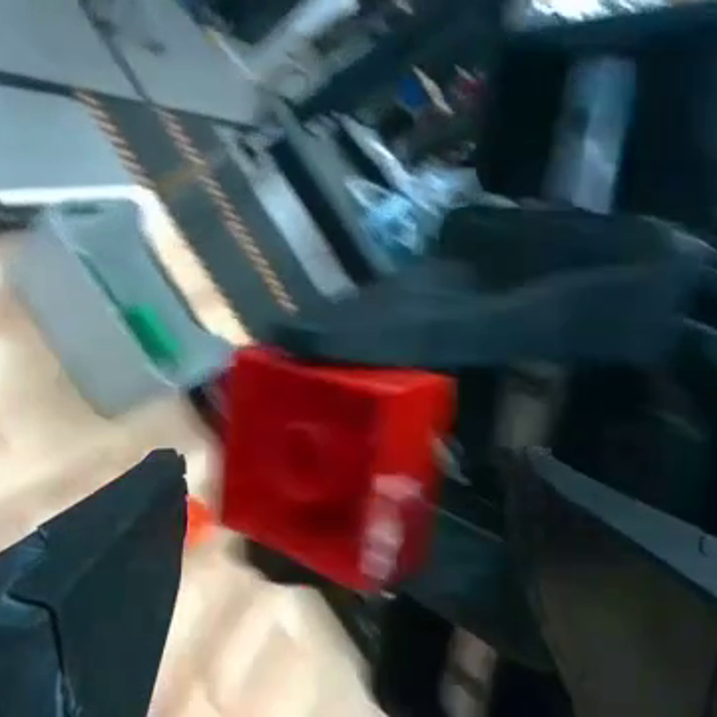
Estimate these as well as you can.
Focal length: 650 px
When resizing the outline of the red block at (331, 477) to match the grey bin at (82, 269), would a scale factor below 1 be an error?
Answer: yes
Which of the grey bin at (82, 269) or the red block at (331, 477) could be photographed in full against the smaller backdrop?
Answer: the red block
